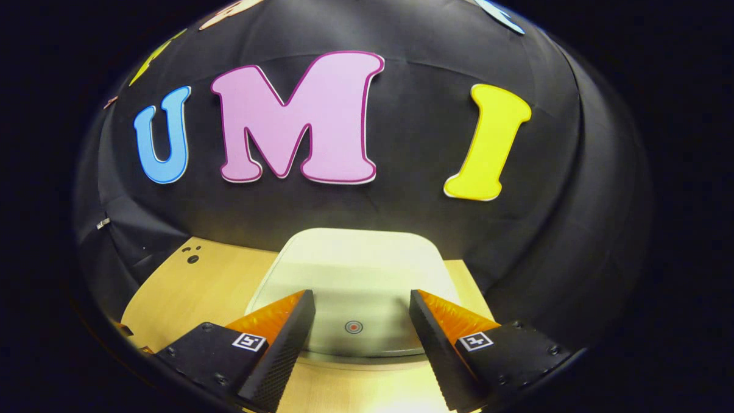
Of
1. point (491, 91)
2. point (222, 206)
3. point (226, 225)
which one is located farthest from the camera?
point (226, 225)

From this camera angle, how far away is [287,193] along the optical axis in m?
0.408

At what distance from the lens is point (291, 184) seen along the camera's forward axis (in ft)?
1.290

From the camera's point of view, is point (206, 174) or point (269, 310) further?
point (206, 174)

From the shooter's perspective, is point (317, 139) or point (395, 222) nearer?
point (317, 139)

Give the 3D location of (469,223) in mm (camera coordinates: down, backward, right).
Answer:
(49, -458, 265)

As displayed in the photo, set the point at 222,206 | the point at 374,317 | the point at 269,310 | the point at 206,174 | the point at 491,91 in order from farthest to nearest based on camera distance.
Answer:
the point at 222,206 > the point at 206,174 > the point at 491,91 > the point at 374,317 > the point at 269,310

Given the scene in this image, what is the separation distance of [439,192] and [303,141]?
302 mm

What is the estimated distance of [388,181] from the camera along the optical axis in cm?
39.0

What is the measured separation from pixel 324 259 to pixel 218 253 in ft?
2.051

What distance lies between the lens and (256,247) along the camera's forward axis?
569 millimetres

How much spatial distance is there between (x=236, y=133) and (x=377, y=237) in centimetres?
36.2

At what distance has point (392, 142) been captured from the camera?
340 mm

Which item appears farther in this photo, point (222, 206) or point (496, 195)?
point (222, 206)

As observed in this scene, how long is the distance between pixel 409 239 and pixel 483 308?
0.383 m

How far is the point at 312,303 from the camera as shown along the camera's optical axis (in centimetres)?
13.7

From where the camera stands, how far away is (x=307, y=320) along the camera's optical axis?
0.116 metres

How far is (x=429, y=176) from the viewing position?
0.381 m

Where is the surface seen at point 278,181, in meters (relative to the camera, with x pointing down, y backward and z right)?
(-0.061, -0.388, -0.190)

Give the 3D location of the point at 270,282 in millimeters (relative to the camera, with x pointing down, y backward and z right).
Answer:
(88, -170, -99)

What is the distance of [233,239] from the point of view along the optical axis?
542mm

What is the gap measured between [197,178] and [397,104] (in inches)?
20.38

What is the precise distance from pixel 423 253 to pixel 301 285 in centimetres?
15.5
